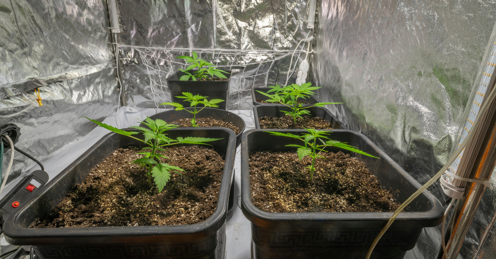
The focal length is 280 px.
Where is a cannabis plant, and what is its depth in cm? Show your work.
Location: (155, 147)
Endpoints: (84, 116), (183, 170)
Apparent size = √((183 − 84)² + (170 − 116)²) = 113 px
True size ≈ 18.5 cm
Depth = focal length × true size / apparent size = 280 × 18.5 / 113 = 45.8 cm
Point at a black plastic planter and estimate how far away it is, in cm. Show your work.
Location: (203, 114)
Endpoints: (150, 116), (244, 123)
Apparent size = √((244 − 150)² + (123 − 116)²) = 94 px
True size ≈ 29.2 cm
Depth = focal length × true size / apparent size = 280 × 29.2 / 94 = 87.0 cm
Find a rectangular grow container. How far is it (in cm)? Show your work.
Location: (282, 107)
Endpoints: (253, 110), (347, 128)
Apparent size = √((347 − 253)² + (128 − 110)²) = 96 px
True size ≈ 28.4 cm
Depth = focal length × true size / apparent size = 280 × 28.4 / 96 = 82.8 cm
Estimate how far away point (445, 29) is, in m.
0.436
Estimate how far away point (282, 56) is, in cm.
117.4
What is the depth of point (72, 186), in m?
0.465
